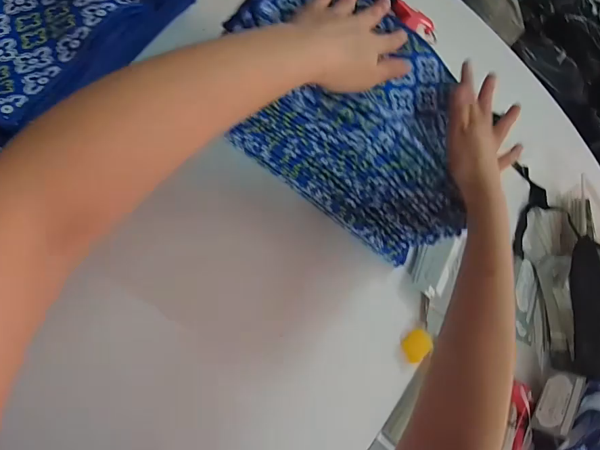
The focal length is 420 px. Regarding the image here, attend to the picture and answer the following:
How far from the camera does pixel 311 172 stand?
43.6cm

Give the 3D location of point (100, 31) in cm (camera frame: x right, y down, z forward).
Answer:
(-13.1, -14.3, 24.7)

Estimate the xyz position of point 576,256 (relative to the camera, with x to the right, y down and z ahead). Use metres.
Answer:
(0.514, 0.035, 0.640)

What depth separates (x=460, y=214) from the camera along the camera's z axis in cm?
38.6

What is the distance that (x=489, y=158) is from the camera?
352 millimetres

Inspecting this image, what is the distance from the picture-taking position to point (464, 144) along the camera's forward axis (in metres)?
0.353

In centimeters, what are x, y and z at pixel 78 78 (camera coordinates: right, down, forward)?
(-14.4, -10.6, 24.4)

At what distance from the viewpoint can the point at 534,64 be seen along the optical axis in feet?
6.174

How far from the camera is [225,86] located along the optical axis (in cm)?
22.1

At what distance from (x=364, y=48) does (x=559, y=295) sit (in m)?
0.566

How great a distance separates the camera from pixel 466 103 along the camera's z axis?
371 millimetres

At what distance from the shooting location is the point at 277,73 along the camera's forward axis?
0.244 metres

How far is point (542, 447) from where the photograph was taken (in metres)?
0.563
